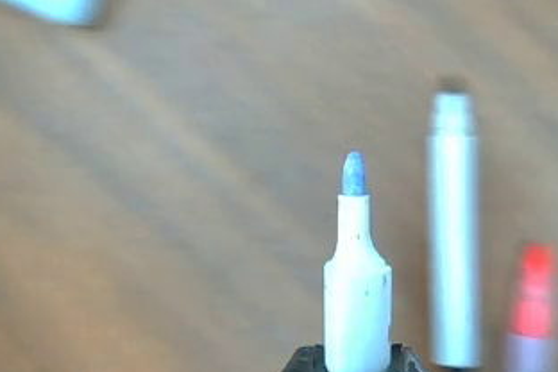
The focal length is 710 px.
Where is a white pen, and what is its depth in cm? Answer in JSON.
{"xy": [451, 143], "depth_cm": 20.1}
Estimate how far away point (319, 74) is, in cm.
20.8
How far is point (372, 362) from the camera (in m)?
0.129
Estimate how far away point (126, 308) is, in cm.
22.8
